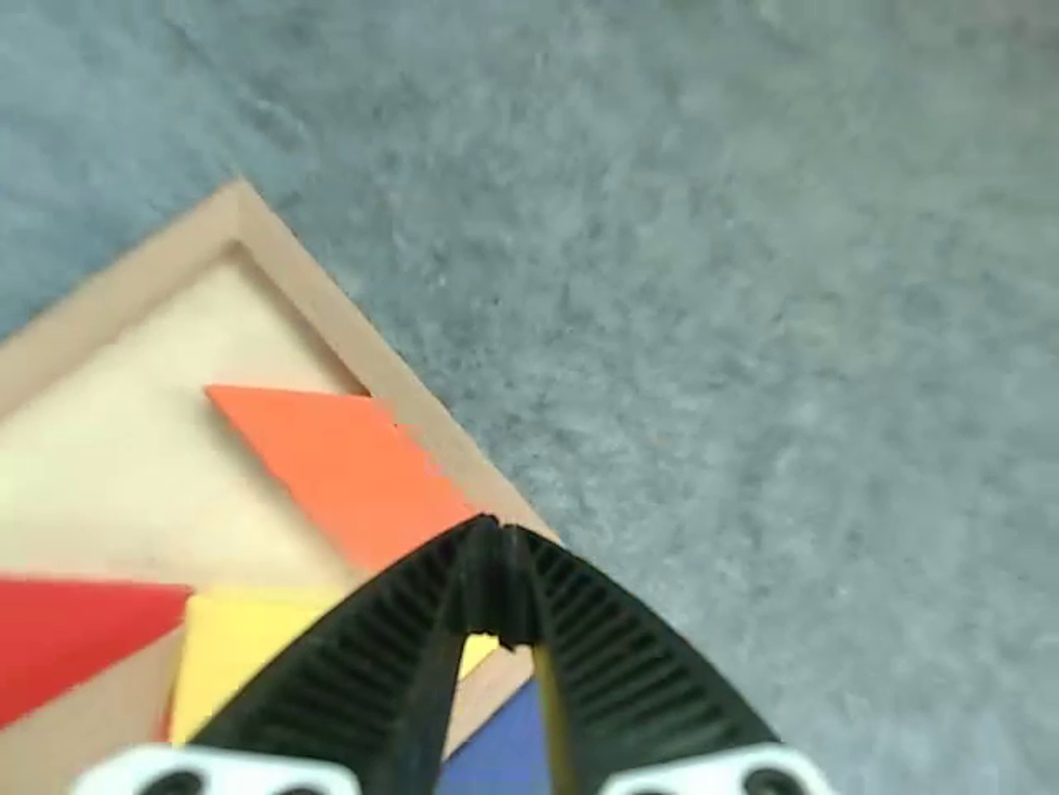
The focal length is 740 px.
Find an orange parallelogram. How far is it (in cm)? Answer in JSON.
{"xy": [333, 456], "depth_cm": 15.9}
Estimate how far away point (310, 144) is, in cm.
17.4
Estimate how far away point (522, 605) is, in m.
0.110
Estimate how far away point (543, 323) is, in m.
0.178
